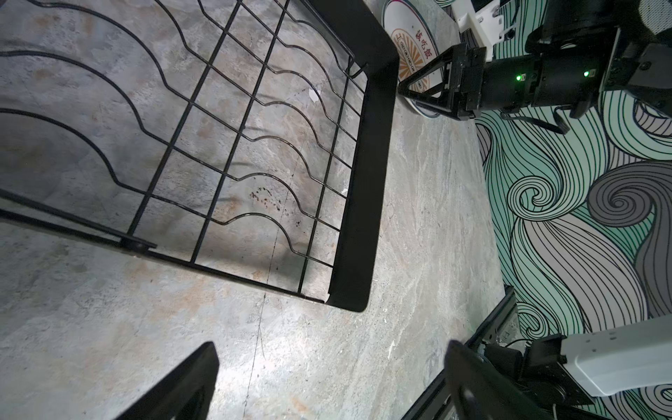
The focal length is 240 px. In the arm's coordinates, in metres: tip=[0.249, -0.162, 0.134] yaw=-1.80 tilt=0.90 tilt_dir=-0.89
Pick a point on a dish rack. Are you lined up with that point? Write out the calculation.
Dish rack: pixel (250, 174)
Spot straight below the gripper: (232, 310)
Gap right in the image ~ 0.000 m
Gap up in the image ~ 0.102 m
Image right, in the arm's axes = (cos(yaw), sin(yaw)) = (cos(-1.80), sin(-1.80)) = (-0.227, -0.974)
Image up, in the arm's axes = (-sin(yaw), cos(yaw)) = (0.974, -0.227)
Move = gap right * image right + gap up * image up = 0.000 * (-0.227, -0.974) + 0.102 * (0.974, -0.227) = (0.099, -0.023) m
Target = tip + move = (0.249, -0.162) + (0.099, -0.023) = (0.348, -0.185) m
Length of the move = sqrt(0.099**2 + (-0.023)**2) = 0.102 m
Lined up (within 0.02 m)? 0.102 >= 0.02, so no
